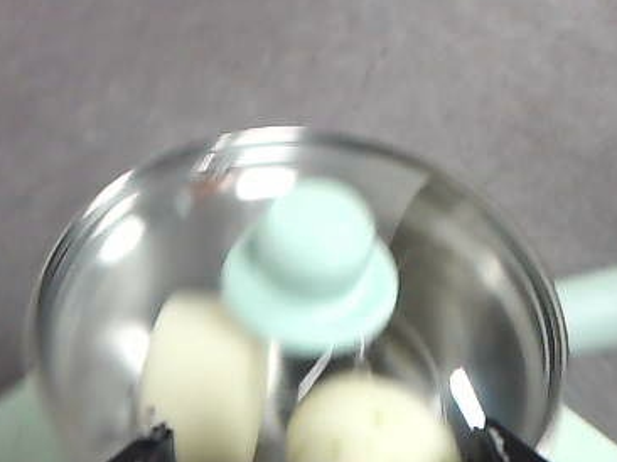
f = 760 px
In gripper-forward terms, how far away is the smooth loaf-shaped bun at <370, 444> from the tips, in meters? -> 0.083 meters ahead.
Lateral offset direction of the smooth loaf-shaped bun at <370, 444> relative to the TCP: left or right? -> right
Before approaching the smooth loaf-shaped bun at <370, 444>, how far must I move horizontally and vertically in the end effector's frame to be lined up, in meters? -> Move 0.014 meters to the right and 0.061 meters down.
